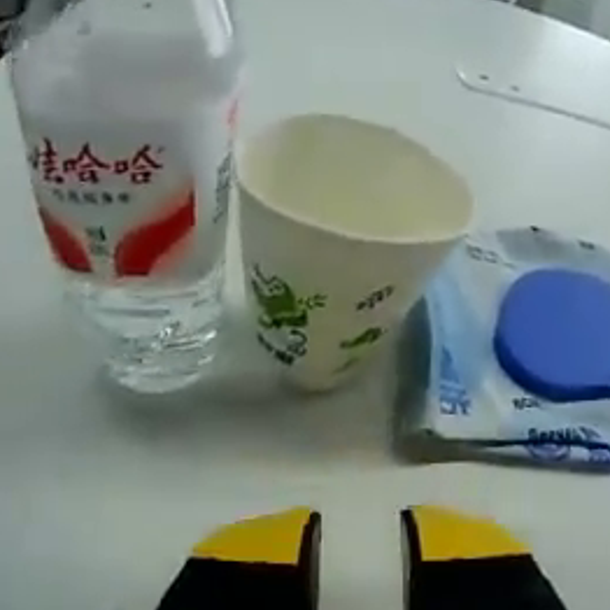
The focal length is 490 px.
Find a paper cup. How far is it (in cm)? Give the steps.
Location: (355, 213)
Edge pixels: (251, 328), (397, 134)
Size in the image = sqrt((397 - 251)^2 + (328 - 134)^2) = 243 px
Physical size: about 8.3 cm
Depth = focal length * physical size / size in the image = 490 * 8.3 / 243 = 16.7 cm
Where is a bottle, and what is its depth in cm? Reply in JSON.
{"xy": [126, 66], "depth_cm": 8.2}
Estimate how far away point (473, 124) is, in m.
0.378
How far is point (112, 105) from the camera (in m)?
0.085
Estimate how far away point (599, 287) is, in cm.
24.6
